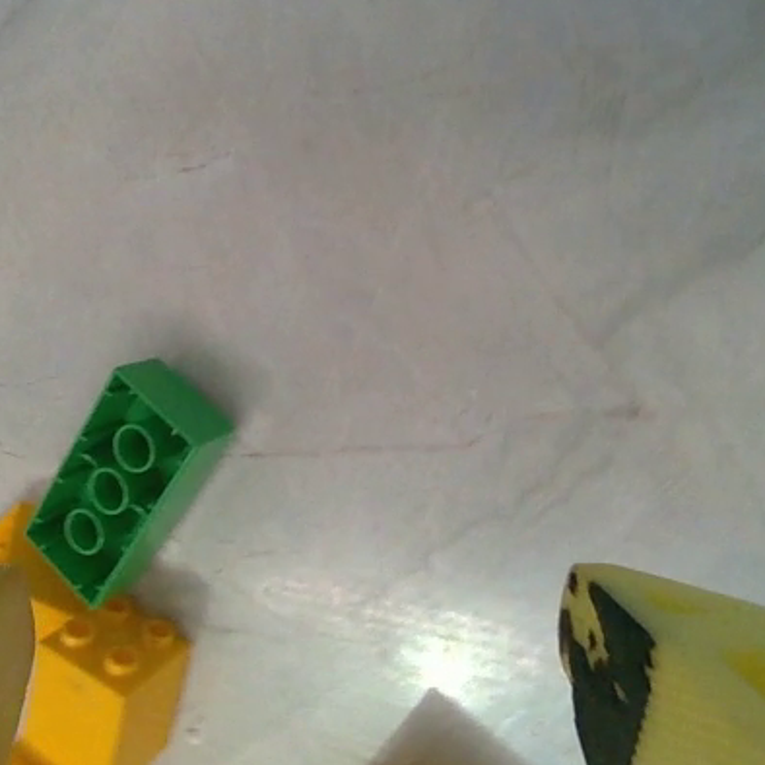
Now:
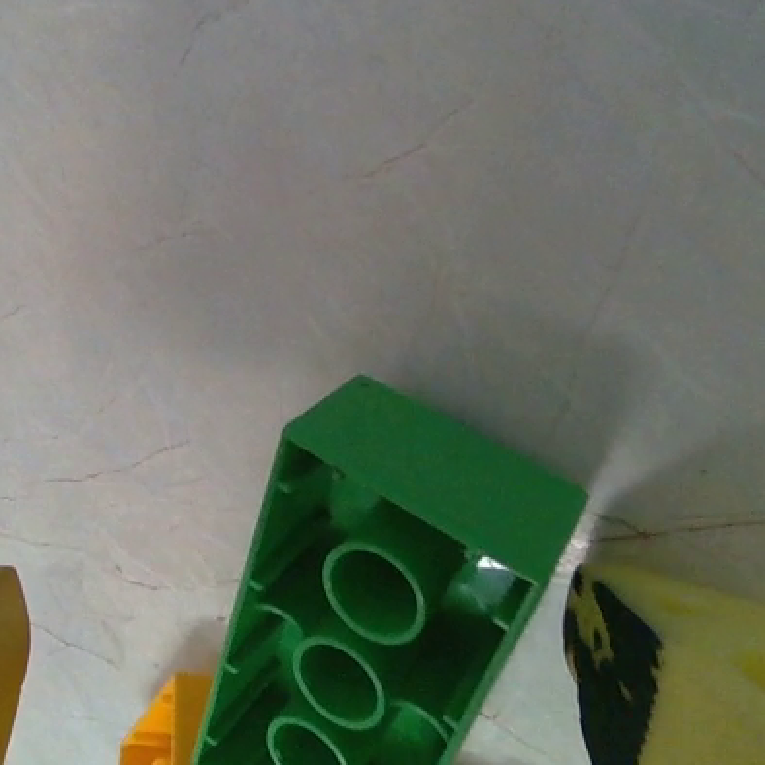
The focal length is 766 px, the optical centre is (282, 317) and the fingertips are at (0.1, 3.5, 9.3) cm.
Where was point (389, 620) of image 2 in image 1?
[138, 461]
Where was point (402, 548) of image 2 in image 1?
[150, 429]
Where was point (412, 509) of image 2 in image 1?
[156, 410]
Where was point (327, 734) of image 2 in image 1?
[96, 518]
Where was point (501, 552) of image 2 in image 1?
[185, 432]
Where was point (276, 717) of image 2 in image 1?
[75, 509]
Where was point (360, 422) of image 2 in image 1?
[150, 374]
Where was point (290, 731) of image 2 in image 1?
[79, 516]
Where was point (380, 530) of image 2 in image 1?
[144, 421]
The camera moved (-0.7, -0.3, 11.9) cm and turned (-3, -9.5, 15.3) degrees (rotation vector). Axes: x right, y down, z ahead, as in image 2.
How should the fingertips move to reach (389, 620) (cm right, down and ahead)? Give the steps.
In image 1: (138, 461)
Lens distortion: small
With the camera's turn undone = (138, 461) rotated by (3, 9.5, -15.3) degrees = (303, 434)
Parallax in y = 434 − 620 = -186 px
Pixels from centre = 434 − 317 = 117 px
Depth = (focal length × move down − pixels from centre × move ahead) / parallax = (766 × (-0.3) − 117 × 11.9) / (-186) = (-229.8 − 1392.3) / (-186) = -1622.1 / (-186) = 8.7 cm
Right of the camera = (x − centre x) × depth / focal length = (389 − 282) × 8.7 / 766 = 1.2 cm
Down from the camera = (y − centre y) × depth / focal length = (620 − 317) × 8.7 / 766 = 3.4 cm
From the fingertips = (right, down, depth) − fingertips = (1.2, 3.4, 8.7) − (0.1, 3.5, 9.3) = (1.1, -0.1, -0.6) cm
Between the fingers? yes
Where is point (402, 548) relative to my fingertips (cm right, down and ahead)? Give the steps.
In image 1: (150, 429)
Lens distortion: small
With the camera's turn undone = (150, 429) rotated by (3, 9.5, -15.3) degrees = (305, 401)
Parallax in y = 401 − 548 = -147 px
Pixels from centre = 401 − 317 = 84 px
Depth = (focal length × move down − pixels from centre × move ahead) / parallax = (766 × (-0.3) − 84 × 11.9) / (-147) = (-229.8 − 999.6) / (-147) = -1229.4 / (-147) = 8.4 cm
Right of the camera = (x − centre x) × depth / focal length = (402 − 282) × 8.4 / 766 = 1.3 cm
Down from the camera = (y − centre y) × depth / focal length = (548 − 317) × 8.4 / 766 = 2.5 cm
From the fingertips = (right, down, depth) − fingertips = (1.3, 2.5, 8.4) − (0.1, 3.5, 9.3) = (1.2, -1.0, -0.9) cm
Between the fingers? maybe
